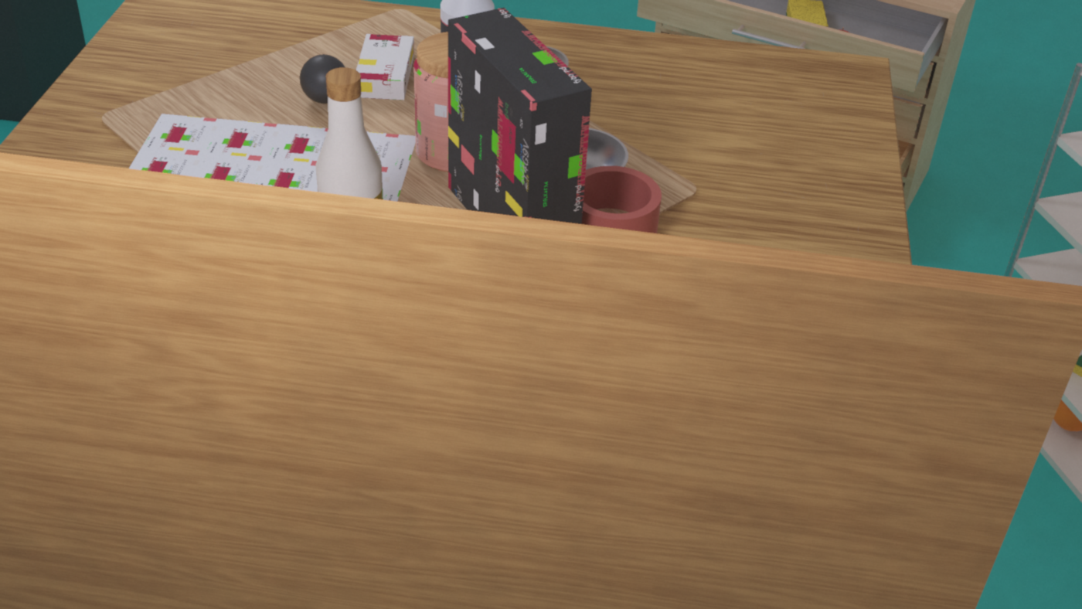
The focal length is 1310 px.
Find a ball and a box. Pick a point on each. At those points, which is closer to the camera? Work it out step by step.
Ball: pixel (317, 76), depth ≈ 150.3 cm
Box: pixel (514, 121), depth ≈ 122.2 cm
Comparison: 122.2 < 150.3
Closer: box
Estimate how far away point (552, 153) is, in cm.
122.6
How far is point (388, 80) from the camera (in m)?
1.540
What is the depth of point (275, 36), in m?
1.668
